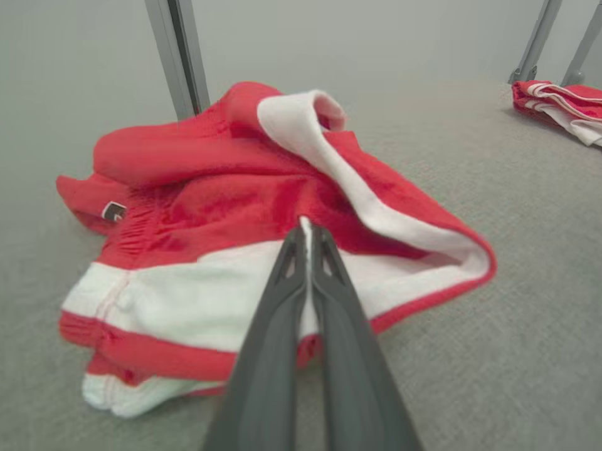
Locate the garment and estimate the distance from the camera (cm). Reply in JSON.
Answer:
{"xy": [217, 206], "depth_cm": 13.4}

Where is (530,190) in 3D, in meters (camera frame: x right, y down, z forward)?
(0.169, -0.026, 0.213)

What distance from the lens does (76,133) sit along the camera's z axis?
48.7 cm

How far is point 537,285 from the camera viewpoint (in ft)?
0.512

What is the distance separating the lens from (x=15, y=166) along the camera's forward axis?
18.54 inches

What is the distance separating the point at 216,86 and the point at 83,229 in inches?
16.89

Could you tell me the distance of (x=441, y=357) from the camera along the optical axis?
13.2cm

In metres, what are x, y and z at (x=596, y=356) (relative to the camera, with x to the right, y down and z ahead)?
(0.137, 0.061, 0.131)

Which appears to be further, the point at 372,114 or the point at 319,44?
the point at 319,44

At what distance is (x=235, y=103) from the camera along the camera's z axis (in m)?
0.145

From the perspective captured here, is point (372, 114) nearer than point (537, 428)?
No

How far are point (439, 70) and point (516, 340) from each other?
2.712 ft

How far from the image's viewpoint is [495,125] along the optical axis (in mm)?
290

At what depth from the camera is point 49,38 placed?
40.4 centimetres

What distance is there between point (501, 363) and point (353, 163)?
0.111 metres

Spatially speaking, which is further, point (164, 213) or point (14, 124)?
point (14, 124)

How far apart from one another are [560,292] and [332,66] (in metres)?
0.607

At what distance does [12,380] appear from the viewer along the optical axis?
13.5 cm
